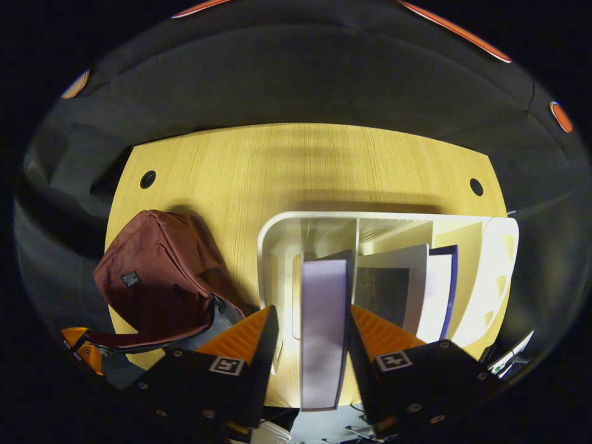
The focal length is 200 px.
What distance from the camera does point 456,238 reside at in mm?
205

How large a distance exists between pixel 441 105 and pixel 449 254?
317 mm

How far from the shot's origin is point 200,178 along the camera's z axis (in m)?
0.379

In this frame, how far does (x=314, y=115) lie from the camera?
0.344m

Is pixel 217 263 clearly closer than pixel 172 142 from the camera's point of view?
Yes

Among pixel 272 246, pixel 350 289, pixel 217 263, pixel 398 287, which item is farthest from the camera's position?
pixel 217 263

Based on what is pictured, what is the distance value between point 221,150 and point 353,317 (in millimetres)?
426

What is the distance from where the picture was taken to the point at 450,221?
0.581 ft

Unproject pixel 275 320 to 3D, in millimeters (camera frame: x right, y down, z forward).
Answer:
(-17, 87, 137)

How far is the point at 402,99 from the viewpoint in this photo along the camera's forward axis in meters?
0.236

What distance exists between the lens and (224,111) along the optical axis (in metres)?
0.318

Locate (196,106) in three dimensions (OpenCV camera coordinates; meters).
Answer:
(-0.190, -0.248, 0.281)

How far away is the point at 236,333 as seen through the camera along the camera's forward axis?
0.101 m

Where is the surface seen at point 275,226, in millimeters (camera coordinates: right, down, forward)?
(-19, 5, 182)

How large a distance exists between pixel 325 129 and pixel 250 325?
16.82 inches

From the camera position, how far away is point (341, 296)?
0.115 metres

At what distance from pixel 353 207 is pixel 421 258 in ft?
0.793

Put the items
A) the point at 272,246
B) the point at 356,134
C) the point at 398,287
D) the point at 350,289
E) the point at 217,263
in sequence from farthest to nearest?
the point at 356,134 > the point at 217,263 > the point at 272,246 > the point at 398,287 > the point at 350,289

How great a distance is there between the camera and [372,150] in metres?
0.378

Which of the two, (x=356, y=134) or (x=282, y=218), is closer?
(x=282, y=218)

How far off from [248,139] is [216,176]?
11.4 centimetres

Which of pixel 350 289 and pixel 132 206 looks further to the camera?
pixel 132 206

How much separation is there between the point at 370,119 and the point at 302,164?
0.596 feet
